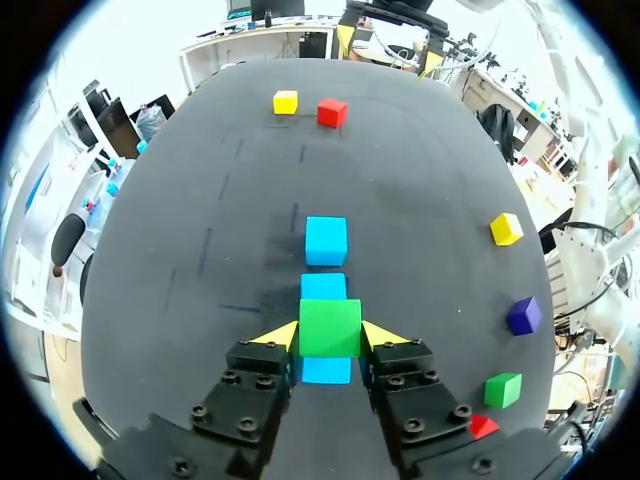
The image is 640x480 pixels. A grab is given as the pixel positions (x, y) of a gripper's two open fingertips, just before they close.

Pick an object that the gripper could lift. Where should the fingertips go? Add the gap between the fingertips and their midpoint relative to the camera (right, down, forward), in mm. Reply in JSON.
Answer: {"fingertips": [[293, 246], [355, 248]], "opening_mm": 52, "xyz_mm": [-4, 2, 176]}

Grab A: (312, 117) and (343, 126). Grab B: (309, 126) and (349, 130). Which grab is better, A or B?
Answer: A

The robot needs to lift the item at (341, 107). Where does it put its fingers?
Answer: [[314, 113], [348, 123]]

